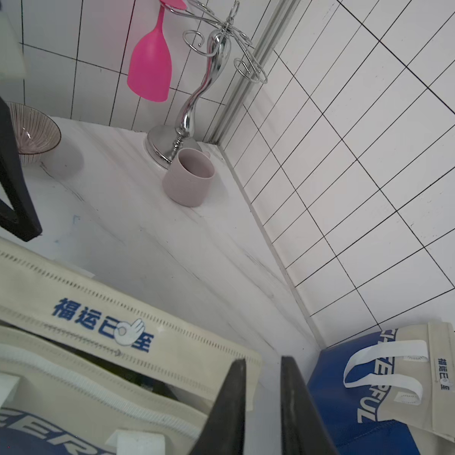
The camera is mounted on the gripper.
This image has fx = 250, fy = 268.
To be in the horizontal centre of the wrist-camera image, the bag at [386, 381] would need to be nudged to the left.
Direction to move the gripper sideways, away from the white handle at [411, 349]: left.
